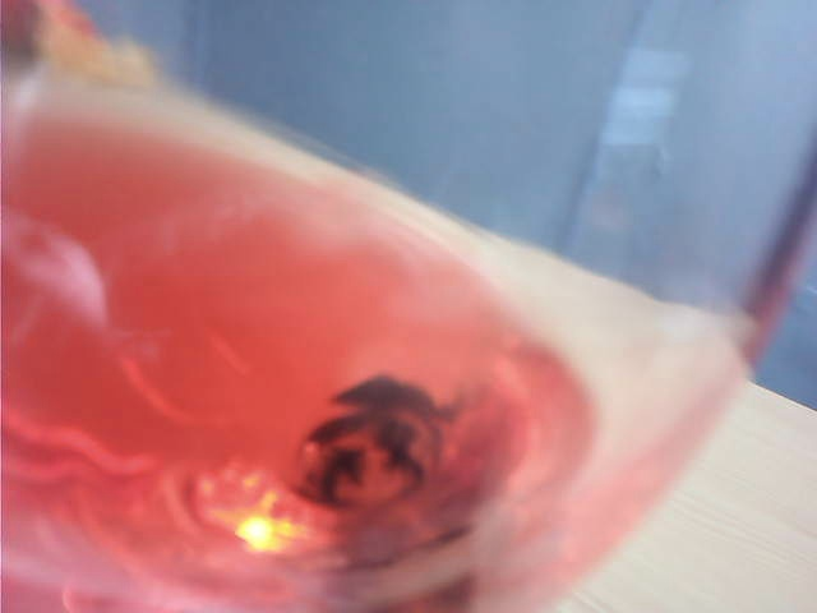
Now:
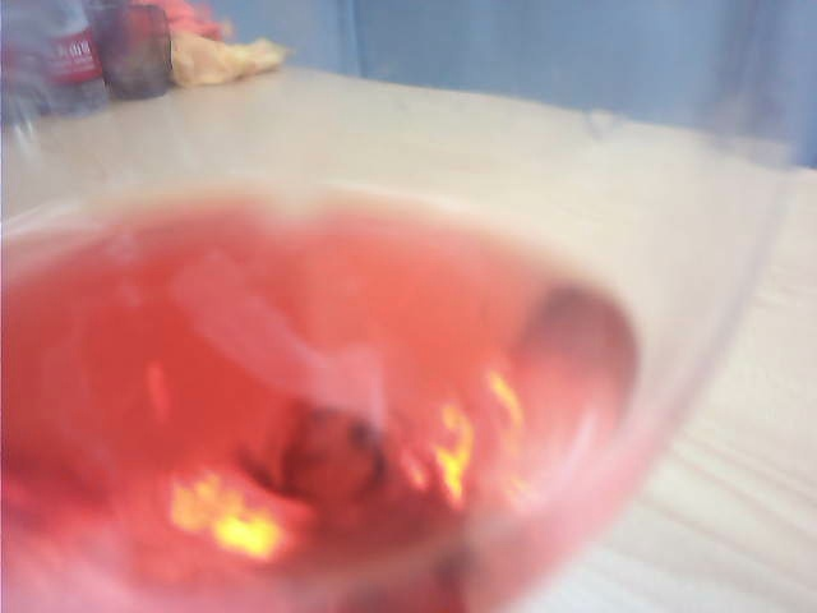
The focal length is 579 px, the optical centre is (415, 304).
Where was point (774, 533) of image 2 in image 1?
out of view
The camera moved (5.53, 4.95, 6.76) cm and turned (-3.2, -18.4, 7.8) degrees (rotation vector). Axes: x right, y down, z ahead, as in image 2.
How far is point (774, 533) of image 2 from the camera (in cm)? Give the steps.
Same point in image 1: out of view, so can't triangulate
Depth ≈ 17.8 cm
